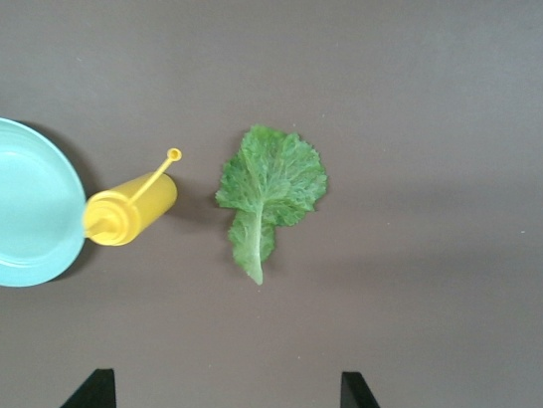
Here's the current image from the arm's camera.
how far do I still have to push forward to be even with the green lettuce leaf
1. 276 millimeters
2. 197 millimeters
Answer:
1. 276 millimeters
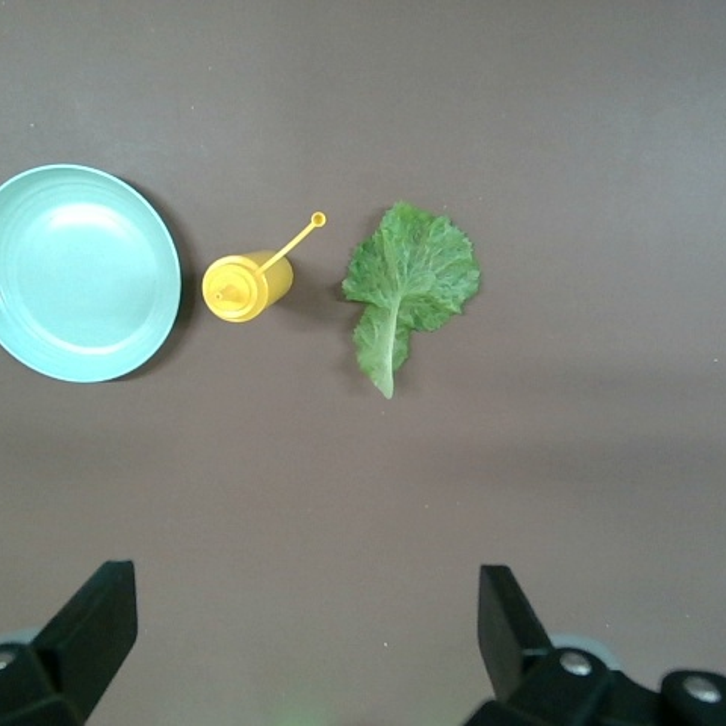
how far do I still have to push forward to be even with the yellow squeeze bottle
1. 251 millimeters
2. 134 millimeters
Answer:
1. 251 millimeters
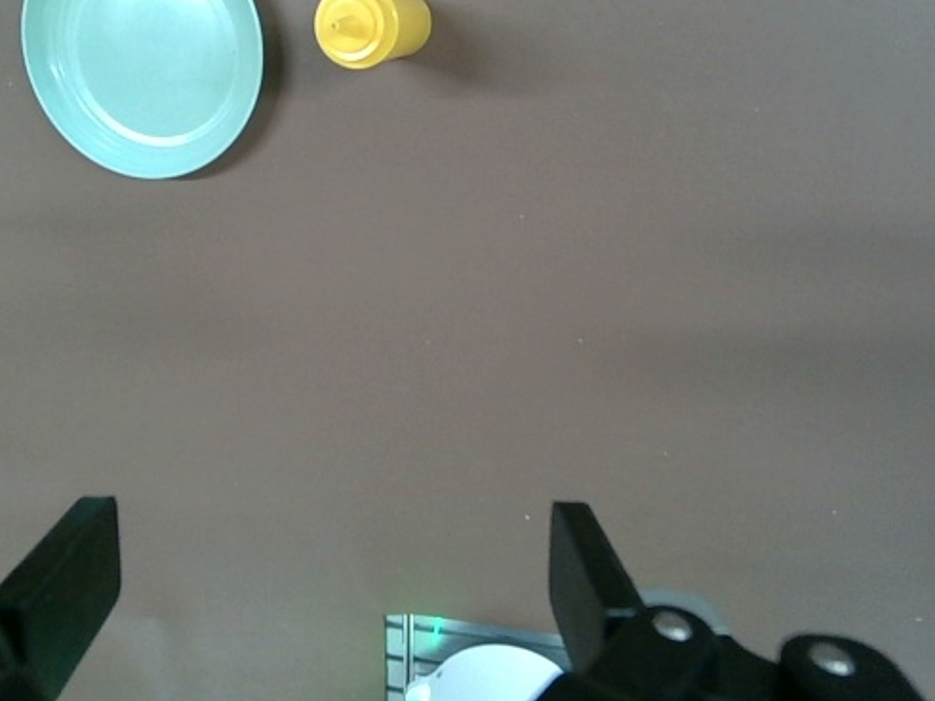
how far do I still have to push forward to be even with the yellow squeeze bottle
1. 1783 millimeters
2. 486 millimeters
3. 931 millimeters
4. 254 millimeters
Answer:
4. 254 millimeters
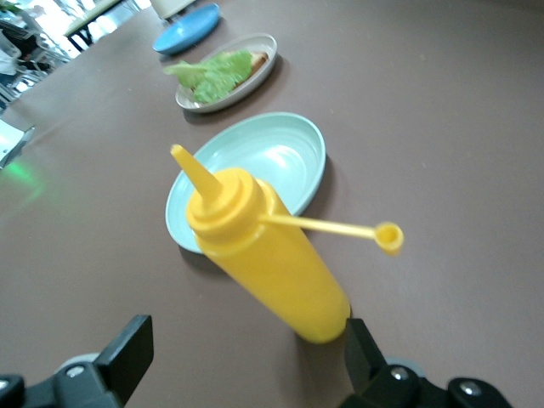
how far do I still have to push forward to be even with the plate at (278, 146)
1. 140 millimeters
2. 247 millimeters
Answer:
2. 247 millimeters
